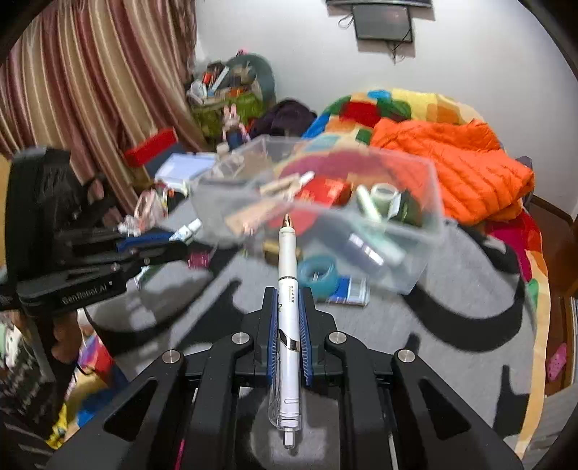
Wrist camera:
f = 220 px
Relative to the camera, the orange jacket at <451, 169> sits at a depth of 37.7 centimetres.
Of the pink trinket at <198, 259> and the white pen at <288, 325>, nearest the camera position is the white pen.
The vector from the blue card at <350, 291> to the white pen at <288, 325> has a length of 10.3 centimetres.
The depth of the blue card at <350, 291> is 18.5 centimetres.
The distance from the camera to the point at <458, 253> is 19.5 centimetres.
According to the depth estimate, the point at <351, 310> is 17.8 centimetres from the camera.
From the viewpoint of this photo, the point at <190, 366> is 6.6 centimetres away.
